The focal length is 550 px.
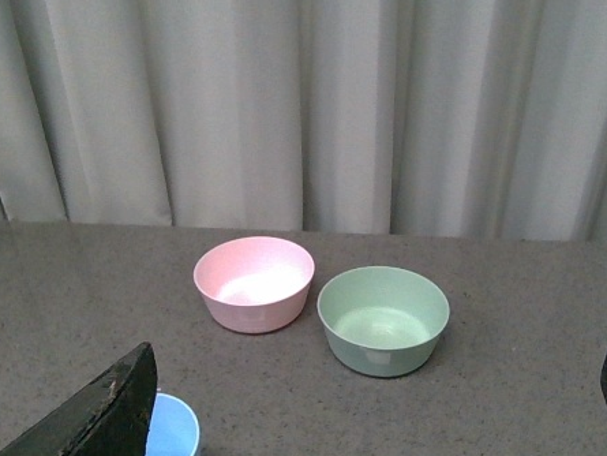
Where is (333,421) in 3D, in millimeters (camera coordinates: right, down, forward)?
(24, 155, 433)

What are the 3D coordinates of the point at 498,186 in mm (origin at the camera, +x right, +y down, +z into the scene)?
(254, -54, 698)

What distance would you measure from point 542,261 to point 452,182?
143mm

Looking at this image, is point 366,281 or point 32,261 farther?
point 32,261

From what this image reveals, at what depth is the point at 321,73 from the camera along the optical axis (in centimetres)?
62.8

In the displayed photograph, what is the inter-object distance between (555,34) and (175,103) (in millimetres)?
441

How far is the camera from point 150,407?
0.320 feet

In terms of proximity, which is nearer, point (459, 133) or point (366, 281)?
point (366, 281)

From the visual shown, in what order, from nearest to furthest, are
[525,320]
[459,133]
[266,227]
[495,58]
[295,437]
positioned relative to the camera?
[295,437] → [525,320] → [495,58] → [459,133] → [266,227]

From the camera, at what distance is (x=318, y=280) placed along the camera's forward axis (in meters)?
0.607

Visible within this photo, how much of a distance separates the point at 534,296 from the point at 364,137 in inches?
10.20

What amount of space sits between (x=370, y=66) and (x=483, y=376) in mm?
340

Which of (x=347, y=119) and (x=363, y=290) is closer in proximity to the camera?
(x=363, y=290)

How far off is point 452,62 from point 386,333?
0.315 metres

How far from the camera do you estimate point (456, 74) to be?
24.10 inches

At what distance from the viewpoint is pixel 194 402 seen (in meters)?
0.455

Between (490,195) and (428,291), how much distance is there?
0.248m

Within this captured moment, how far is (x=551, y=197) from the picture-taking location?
2.204 feet

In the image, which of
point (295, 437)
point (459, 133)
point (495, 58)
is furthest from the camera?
point (459, 133)

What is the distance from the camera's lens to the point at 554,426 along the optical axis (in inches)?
16.58

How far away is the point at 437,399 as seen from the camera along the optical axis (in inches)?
17.70

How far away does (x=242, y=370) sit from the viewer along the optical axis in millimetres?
485

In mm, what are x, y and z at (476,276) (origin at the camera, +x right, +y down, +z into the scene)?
(197, 55, 608)
